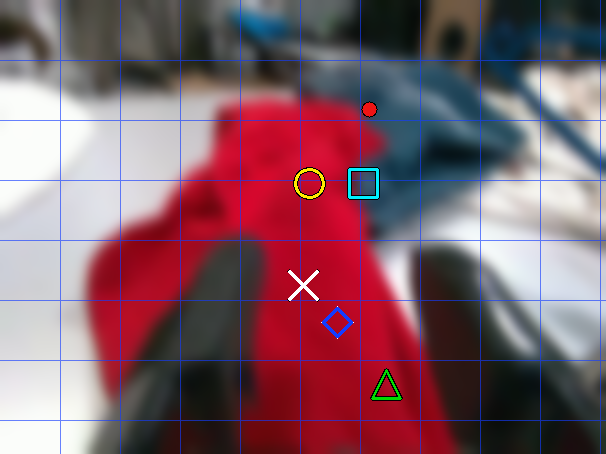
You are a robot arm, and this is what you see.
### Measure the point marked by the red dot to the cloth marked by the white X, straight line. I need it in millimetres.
352

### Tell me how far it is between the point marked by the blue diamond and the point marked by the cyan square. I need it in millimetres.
193

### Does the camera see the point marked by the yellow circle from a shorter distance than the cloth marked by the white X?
no

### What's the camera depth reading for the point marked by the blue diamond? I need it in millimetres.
161

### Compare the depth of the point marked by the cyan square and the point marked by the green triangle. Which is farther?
point marked by the cyan square

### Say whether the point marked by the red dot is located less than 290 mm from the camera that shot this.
no

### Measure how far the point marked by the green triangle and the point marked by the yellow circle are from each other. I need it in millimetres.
115

